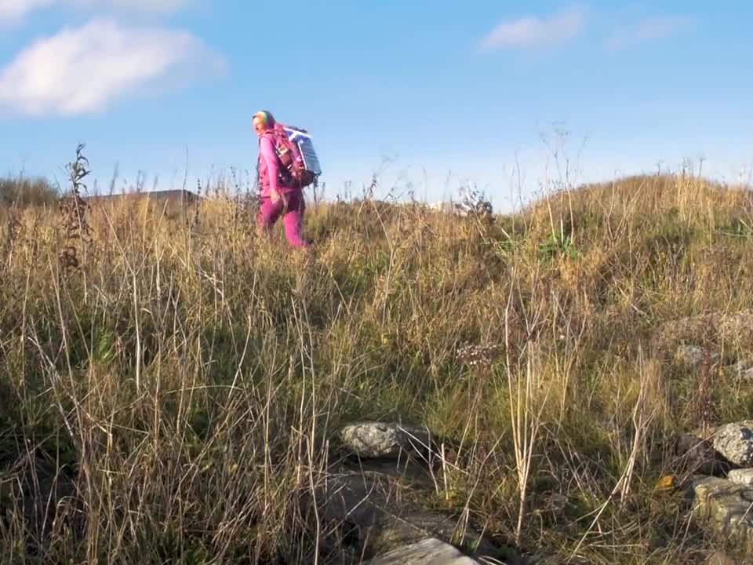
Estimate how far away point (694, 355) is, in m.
4.367
